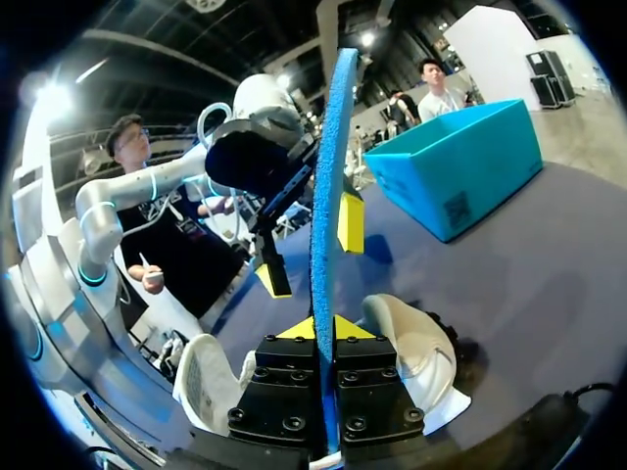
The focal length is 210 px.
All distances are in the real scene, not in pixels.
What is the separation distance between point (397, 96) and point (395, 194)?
4.805 metres

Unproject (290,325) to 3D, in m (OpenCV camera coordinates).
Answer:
(-0.065, 0.150, 0.339)

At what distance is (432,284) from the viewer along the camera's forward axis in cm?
23.3

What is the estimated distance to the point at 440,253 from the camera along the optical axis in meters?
0.269

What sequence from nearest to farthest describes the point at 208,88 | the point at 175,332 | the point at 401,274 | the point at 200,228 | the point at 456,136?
the point at 456,136
the point at 401,274
the point at 200,228
the point at 175,332
the point at 208,88

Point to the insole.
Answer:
[322, 195]

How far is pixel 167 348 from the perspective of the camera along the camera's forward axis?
1.384m

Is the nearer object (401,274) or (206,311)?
(401,274)

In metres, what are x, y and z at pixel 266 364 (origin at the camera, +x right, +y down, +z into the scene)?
(-0.024, 0.050, 0.070)

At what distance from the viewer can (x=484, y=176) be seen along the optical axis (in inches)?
9.05

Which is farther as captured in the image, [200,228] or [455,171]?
[200,228]

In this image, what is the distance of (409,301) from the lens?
23.7 cm

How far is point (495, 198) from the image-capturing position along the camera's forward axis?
24.2 centimetres

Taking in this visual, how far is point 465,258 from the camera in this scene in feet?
0.745

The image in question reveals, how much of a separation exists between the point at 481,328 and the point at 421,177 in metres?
0.193

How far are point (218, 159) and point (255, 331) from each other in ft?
1.142

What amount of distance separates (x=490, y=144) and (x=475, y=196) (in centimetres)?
8.7

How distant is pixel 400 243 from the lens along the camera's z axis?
35.5 cm
